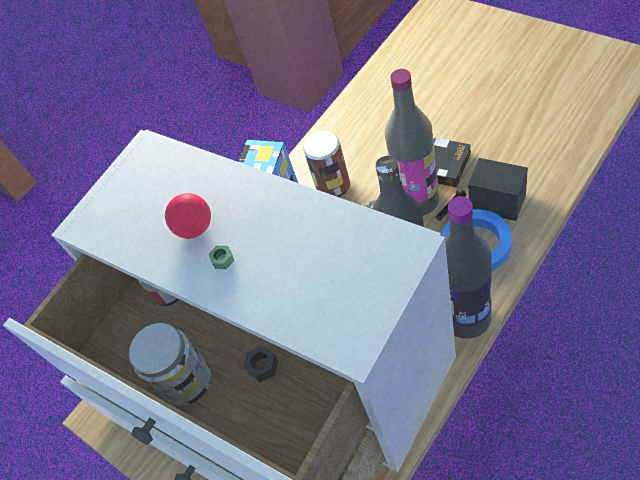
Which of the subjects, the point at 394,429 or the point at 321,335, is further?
the point at 394,429

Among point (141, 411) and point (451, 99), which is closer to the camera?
point (141, 411)

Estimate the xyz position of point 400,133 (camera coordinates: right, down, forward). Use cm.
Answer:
(12.4, -16.5, 107.5)

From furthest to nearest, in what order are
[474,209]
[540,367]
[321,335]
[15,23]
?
[15,23] > [540,367] > [474,209] > [321,335]

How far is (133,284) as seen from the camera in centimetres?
105.5

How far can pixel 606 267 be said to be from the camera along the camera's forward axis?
6.088 ft

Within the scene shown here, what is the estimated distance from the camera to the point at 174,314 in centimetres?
101.0

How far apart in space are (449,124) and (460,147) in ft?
0.292

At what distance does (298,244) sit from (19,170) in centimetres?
186.4

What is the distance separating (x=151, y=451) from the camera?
3.579 ft

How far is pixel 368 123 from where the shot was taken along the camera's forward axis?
4.536 feet

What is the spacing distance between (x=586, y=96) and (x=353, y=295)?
77.5 cm

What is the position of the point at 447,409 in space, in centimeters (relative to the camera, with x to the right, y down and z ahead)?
(19.0, 25.2, 103.5)

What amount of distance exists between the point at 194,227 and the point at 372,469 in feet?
1.366

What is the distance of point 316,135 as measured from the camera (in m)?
1.225

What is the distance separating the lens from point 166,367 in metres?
0.838

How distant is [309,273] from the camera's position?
32.05 inches

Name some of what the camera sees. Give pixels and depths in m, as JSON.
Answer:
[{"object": "block", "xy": [498, 188], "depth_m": 1.144}, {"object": "box", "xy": [450, 160], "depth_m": 1.257}]
